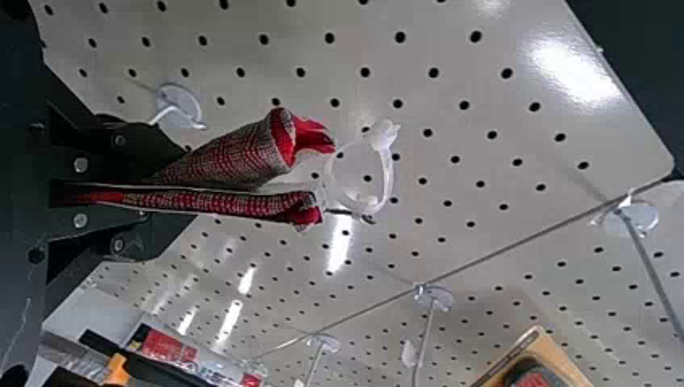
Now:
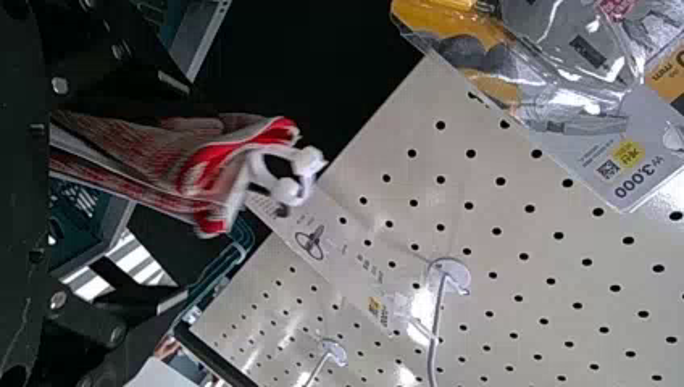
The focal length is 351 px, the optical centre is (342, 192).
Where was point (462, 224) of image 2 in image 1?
[166, 35]
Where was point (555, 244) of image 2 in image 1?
[265, 51]
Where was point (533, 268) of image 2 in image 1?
[254, 87]
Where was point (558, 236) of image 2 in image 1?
[269, 42]
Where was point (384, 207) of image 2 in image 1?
[77, 18]
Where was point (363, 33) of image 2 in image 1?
out of view
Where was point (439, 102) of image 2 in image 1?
out of view
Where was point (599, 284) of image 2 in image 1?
[320, 100]
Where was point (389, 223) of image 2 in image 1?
[93, 42]
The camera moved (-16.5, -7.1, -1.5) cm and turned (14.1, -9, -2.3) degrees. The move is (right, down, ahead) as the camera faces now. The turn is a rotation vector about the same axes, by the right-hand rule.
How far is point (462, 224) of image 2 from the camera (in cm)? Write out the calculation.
Match in image 1: (166, 35)
Lens distortion: small
With the camera's turn undone = (166, 35) rotated by (-14.1, 9, 2.3) degrees = (244, 131)
Disparity in x = 244 − 462 = -218 px
Pixels from centre = 244 − 342 = -98 px
Depth = (focal length × move right − pixels from centre × move ahead) ÷ disparity = (351 × (-16.5) − (-98) × (-1.5)) ÷ (-218) = (-5791.5 − 147) ÷ (-218) = -5938.5 ÷ (-218) = 27.2 cm
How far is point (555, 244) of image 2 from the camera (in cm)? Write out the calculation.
Match in image 1: (265, 51)
Lens distortion: small
With the camera's turn undone = (265, 51) rotated by (-14.1, 9, 2.3) degrees = (328, 144)
Disparity in x = 328 − 555 = -227 px
Pixels from centre = 328 − 342 = -14 px
Depth = (focal length × move right − pixels from centre × move ahead) ÷ disparity = (351 × (-16.5) − (-14) × (-1.5)) ÷ (-227) = (-5791.5 − 21) ÷ (-227) = -5812.5 ÷ (-227) = 25.6 cm
